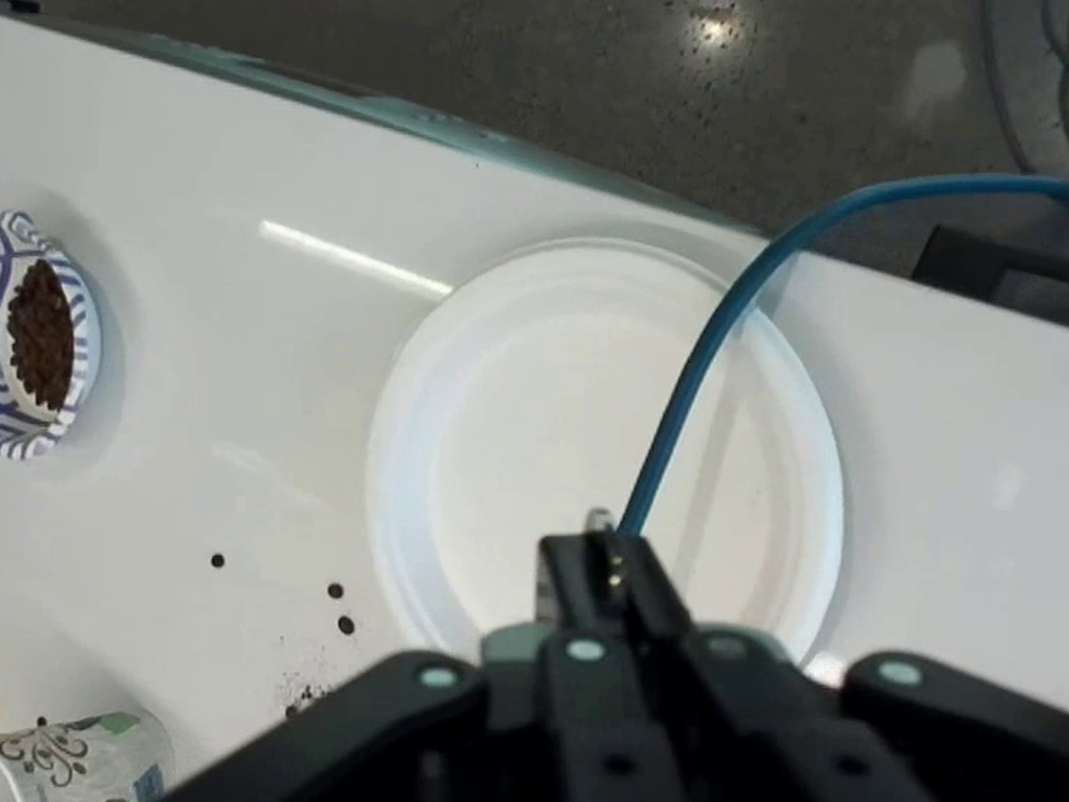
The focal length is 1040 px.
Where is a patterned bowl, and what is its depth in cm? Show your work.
Position in the image: (4, 414)
Opposite edges: (9, 212), (34, 455)
Apparent size = √((34 - 9)² + (455 - 212)²) = 244 px
True size ≈ 15.5 cm
Distance from the camera = focal length × true size / apparent size = 1040 × 15.5 / 244 = 66.1 cm
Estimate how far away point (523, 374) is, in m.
0.476
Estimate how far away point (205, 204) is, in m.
0.592
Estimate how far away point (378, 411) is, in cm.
50.5
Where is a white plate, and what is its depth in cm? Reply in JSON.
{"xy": [536, 369], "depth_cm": 47.1}
